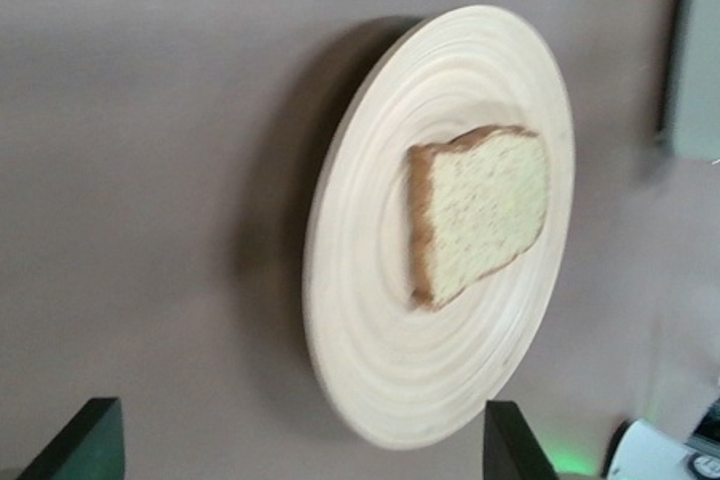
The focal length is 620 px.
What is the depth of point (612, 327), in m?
0.802
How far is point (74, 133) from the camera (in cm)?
26.2
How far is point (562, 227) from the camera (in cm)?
52.5
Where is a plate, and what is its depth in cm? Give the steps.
Location: (406, 372)
Opposite edges: (393, 447), (482, 6)
Size in the image = sqrt((482 - 393)^2 + (447 - 6)^2) = 450 px
Real size: about 28.6 cm
Depth = focal length * real size / size in the image = 620 * 28.6 / 450 = 39.4 cm
